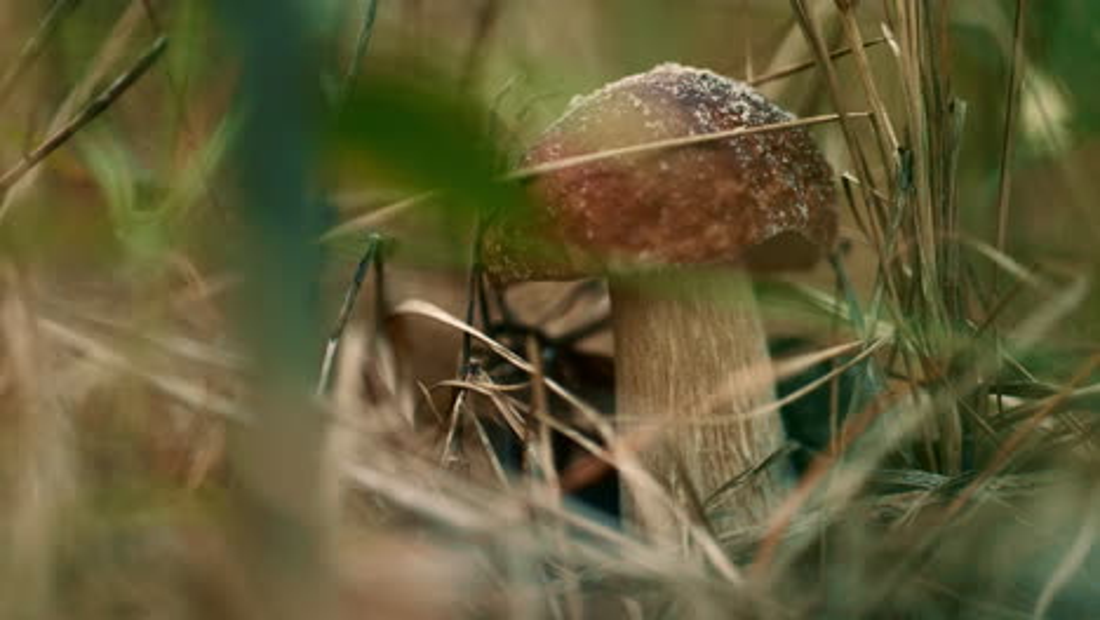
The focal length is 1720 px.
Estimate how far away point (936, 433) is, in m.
0.312
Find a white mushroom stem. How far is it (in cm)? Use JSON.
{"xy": [696, 400], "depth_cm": 34.9}
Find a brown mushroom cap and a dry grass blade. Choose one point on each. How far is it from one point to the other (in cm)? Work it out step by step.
Brown mushroom cap: pixel (671, 186), depth: about 31.7 cm
Dry grass blade: pixel (567, 165), depth: about 31.5 cm
Difference in the image plane: about 1.9 cm
Depth difference = 31.7 - 31.5 = 0.2 cm
Straight-line distance = sqrt(difference in the image plane^2 + depth difference^2) = sqrt(1.9^2 + 0.2^2) = 1.9 cm
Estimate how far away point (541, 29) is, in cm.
46.7
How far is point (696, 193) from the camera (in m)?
0.317
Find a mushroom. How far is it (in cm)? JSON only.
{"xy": [680, 271], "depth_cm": 33.6}
